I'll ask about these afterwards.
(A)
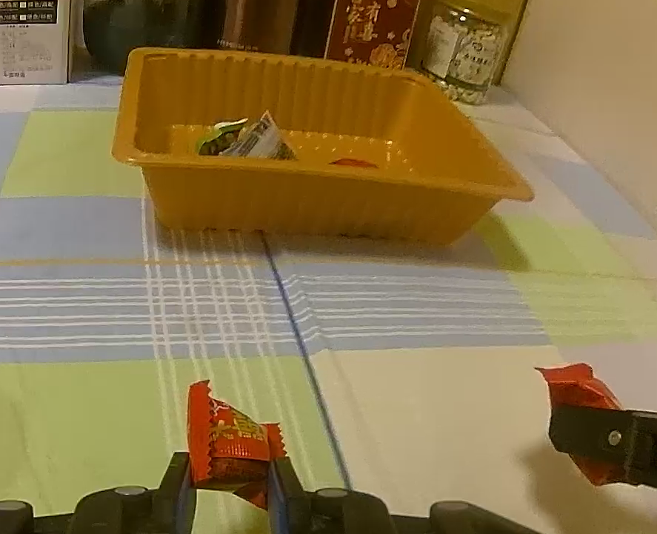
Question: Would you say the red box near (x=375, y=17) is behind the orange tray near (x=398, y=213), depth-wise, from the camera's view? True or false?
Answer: true

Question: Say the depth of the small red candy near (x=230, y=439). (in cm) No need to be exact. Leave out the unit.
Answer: 15

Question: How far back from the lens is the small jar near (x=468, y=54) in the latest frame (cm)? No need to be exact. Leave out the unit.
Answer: 65

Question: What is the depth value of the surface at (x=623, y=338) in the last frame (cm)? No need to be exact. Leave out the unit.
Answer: 38

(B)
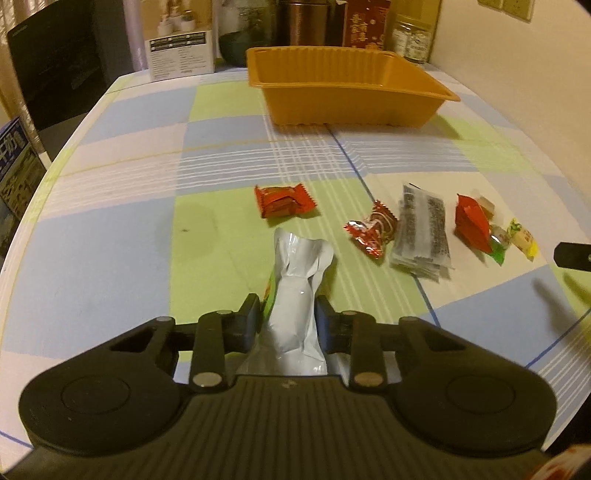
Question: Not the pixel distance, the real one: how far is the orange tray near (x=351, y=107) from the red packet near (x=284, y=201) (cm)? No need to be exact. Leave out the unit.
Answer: 17

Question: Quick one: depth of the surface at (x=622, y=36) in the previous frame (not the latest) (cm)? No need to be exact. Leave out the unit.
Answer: 59

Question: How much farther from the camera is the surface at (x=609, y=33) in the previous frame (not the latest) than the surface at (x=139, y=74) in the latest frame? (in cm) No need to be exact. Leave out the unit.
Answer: 12

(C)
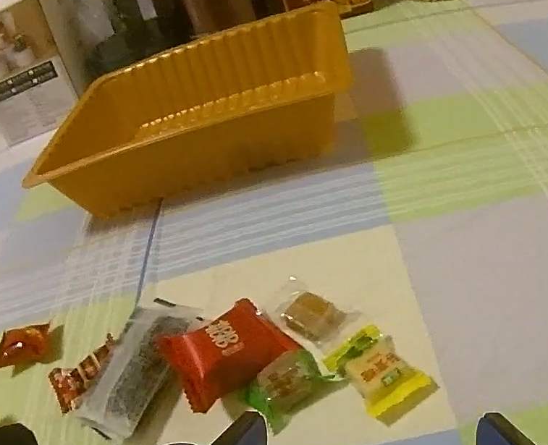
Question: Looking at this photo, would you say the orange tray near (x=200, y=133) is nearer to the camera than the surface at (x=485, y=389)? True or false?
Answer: false

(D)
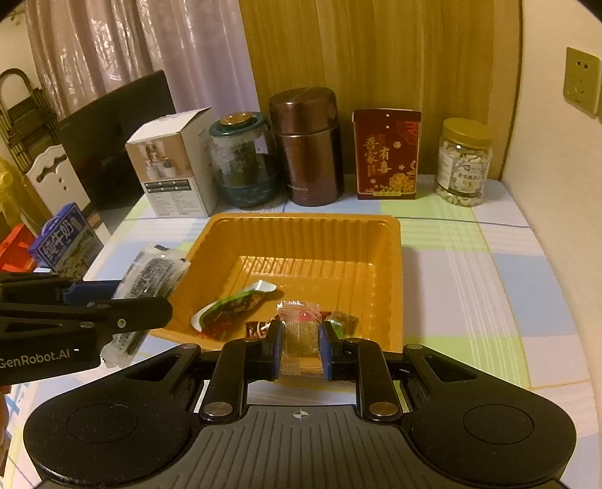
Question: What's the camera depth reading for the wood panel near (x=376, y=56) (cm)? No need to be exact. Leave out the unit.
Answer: 37

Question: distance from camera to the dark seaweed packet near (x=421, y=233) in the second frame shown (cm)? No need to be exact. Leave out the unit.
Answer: 19

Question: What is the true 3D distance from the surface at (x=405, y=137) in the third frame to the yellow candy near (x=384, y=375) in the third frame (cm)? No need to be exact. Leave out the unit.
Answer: 22

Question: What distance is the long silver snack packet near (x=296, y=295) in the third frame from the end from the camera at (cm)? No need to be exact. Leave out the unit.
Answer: 14

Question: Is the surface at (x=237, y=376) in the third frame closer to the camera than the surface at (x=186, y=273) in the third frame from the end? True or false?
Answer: false

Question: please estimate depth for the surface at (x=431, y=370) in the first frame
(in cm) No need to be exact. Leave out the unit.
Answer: 30

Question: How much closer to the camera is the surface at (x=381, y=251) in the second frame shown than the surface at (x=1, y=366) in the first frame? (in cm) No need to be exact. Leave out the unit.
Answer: 4

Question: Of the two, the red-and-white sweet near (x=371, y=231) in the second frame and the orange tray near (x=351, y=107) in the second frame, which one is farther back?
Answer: orange tray

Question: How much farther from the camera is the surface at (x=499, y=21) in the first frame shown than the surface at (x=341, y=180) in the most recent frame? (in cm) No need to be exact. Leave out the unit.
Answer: 15

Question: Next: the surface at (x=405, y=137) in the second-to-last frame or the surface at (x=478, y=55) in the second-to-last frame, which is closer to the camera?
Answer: surface at (x=405, y=137) in the second-to-last frame

